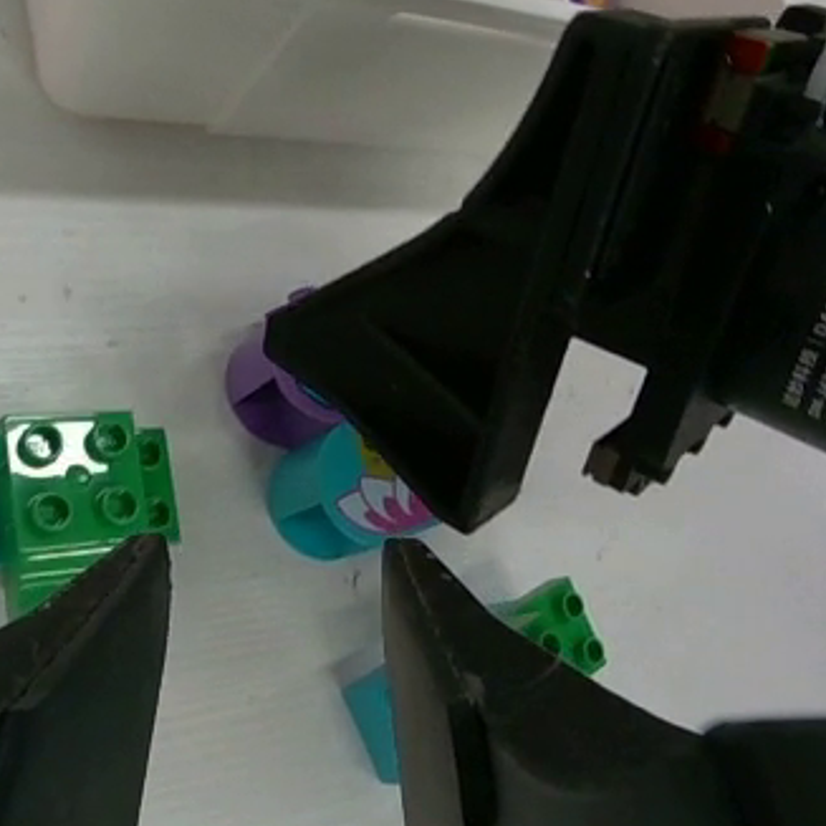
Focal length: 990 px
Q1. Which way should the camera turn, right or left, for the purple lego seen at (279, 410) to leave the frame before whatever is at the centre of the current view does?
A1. right

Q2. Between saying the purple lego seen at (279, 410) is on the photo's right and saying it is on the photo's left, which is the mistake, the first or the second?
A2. the first

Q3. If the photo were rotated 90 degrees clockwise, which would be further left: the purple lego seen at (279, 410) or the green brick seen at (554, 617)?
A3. the green brick

